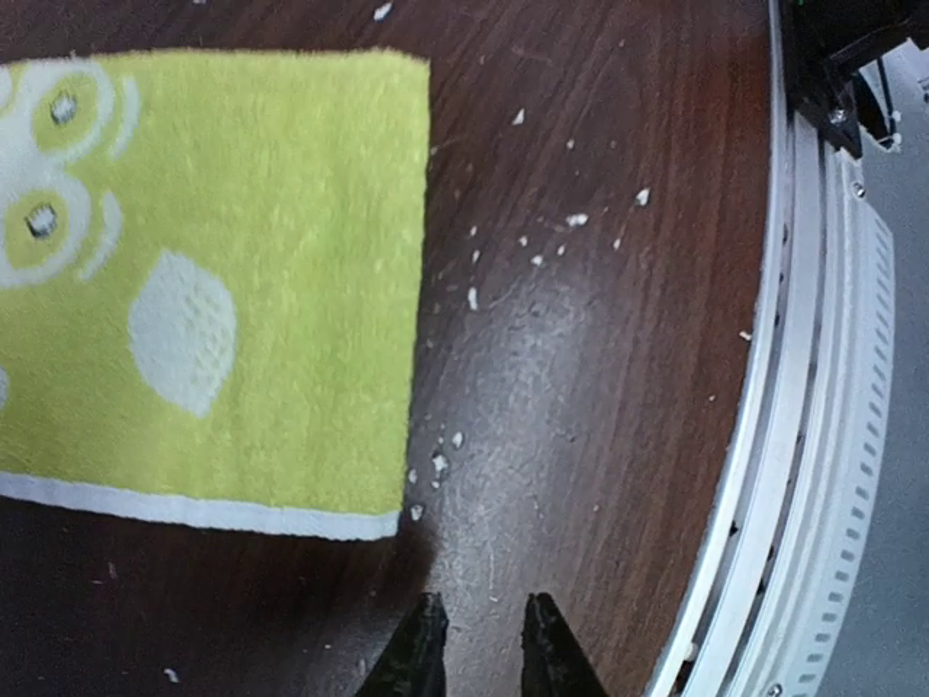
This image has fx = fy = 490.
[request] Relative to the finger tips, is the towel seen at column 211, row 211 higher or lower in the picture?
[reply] Higher
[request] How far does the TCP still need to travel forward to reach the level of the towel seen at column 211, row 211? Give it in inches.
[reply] 2.0 inches
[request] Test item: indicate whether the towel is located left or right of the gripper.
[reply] Left
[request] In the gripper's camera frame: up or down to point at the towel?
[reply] Up
